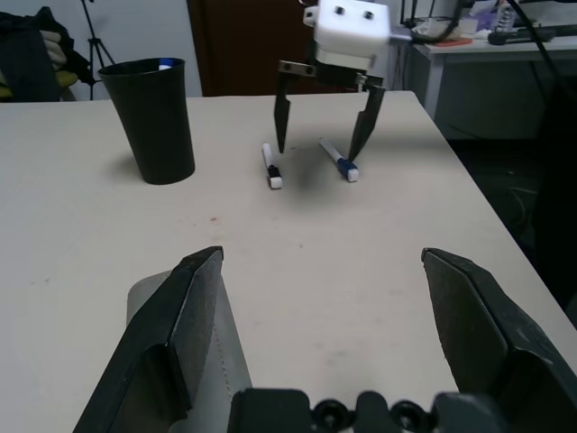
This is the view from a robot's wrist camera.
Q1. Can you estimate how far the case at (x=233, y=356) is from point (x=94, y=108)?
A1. 25.3 inches

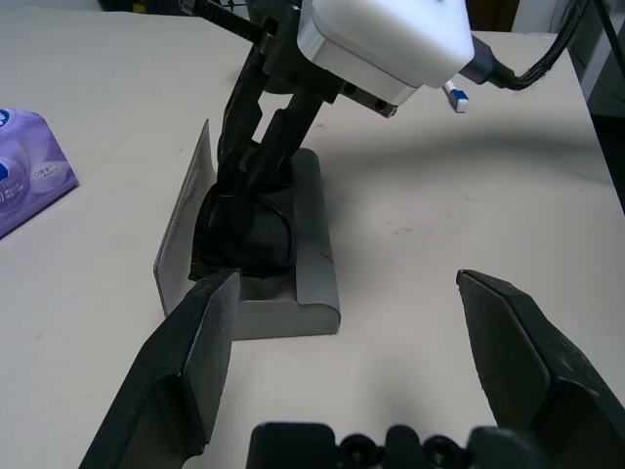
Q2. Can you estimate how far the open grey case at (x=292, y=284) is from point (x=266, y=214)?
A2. 1.9 inches

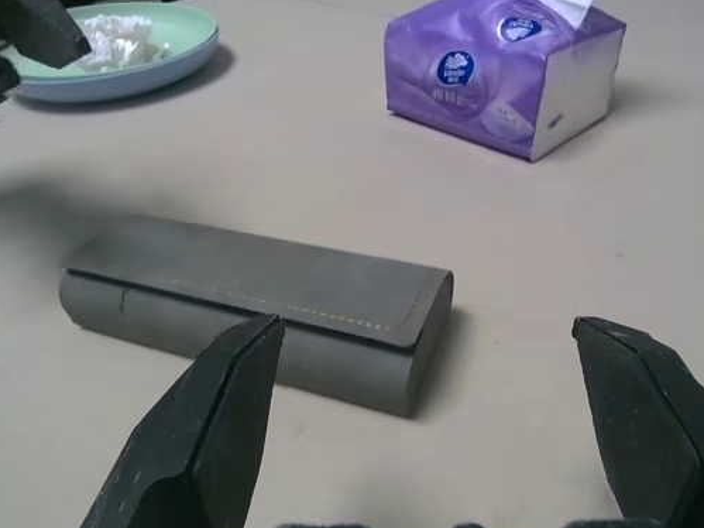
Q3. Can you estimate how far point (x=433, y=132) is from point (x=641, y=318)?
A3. 7.7 inches

